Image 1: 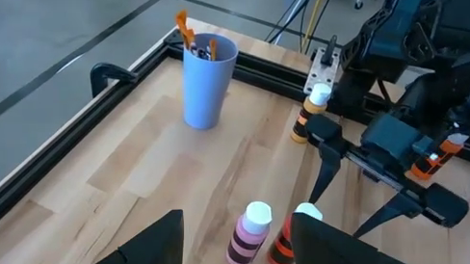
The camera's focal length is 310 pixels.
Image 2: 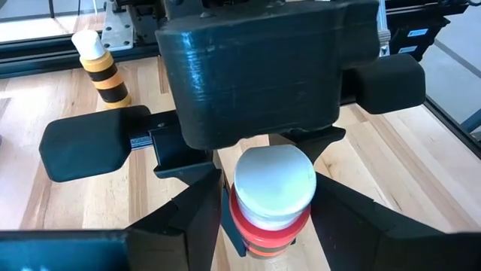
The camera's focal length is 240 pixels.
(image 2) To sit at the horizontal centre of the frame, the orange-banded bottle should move right.
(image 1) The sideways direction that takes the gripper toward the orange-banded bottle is right.
